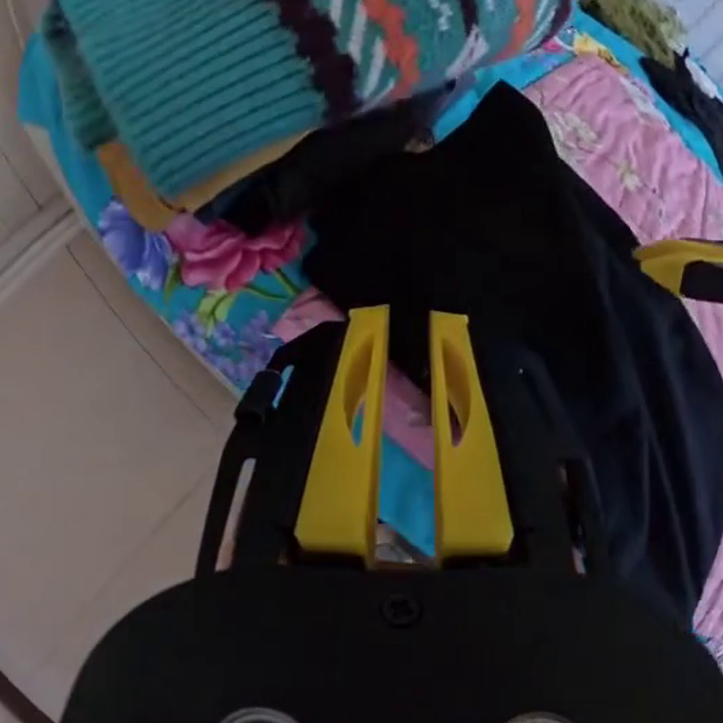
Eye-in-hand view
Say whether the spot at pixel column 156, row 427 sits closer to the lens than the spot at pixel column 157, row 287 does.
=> Nope
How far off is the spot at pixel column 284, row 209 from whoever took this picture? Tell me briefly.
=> It's about 31.6 centimeters away.
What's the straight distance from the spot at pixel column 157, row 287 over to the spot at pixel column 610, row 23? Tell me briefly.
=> The distance is about 136.7 centimeters.
